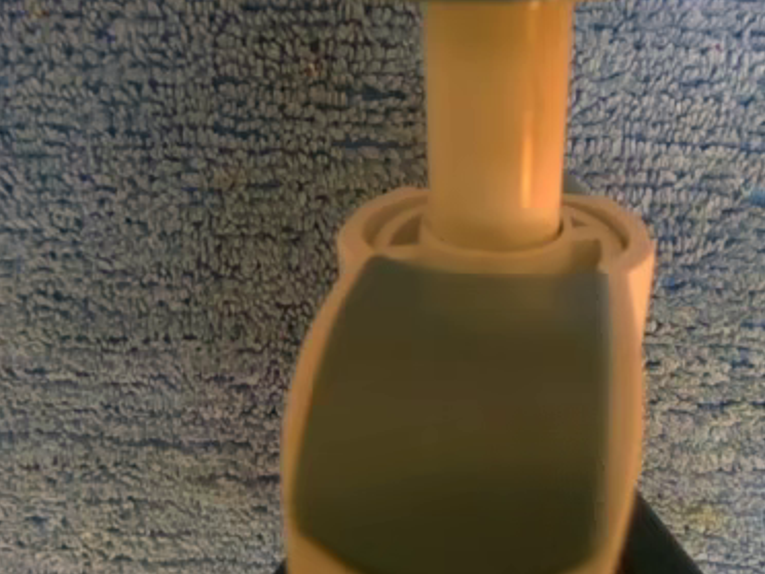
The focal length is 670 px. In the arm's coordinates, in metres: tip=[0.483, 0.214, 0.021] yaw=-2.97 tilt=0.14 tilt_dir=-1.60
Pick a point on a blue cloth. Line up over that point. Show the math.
Blue cloth: at (122, 85)
Where the gripper would land: (471, 390)
Gap right in the picture ≈ -0.057 m
Gap up in the picture ≈ 0.057 m
Picture right, in the arm's axes = (cos(yaw), sin(yaw)) = (cos(-2.97), sin(-2.97)) = (-0.985, -0.171)
Picture up, in the arm's axes = (-sin(yaw), cos(yaw)) = (0.171, -0.985)
Move = gap right × picture right + gap up × picture up = -0.057 × (-0.985, -0.171) + 0.057 × (0.171, -0.985) = (0.066, -0.046) m
Goal = tip + move = (0.483, 0.214) + (0.066, -0.046) = (0.549, 0.168) m
Distance to move = √(0.066² + (-0.046)²) = 0.080 m
Lined up already (within 0.02 m)? 0.080 ≥ 0.02, so no
